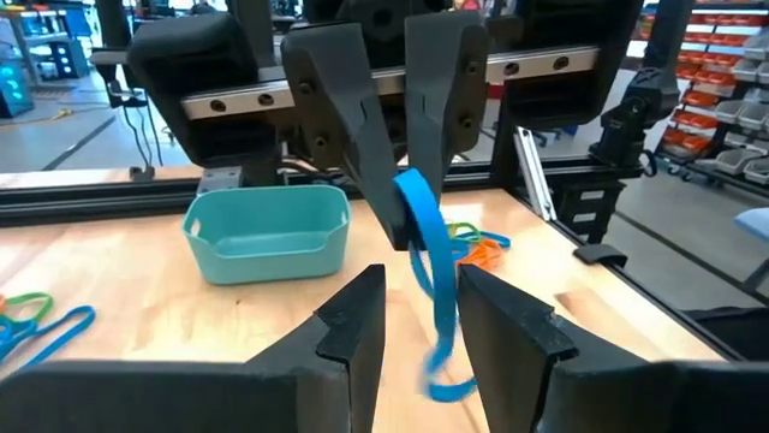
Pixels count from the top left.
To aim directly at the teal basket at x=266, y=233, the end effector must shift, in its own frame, down.
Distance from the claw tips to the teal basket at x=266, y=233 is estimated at 35.8 cm.
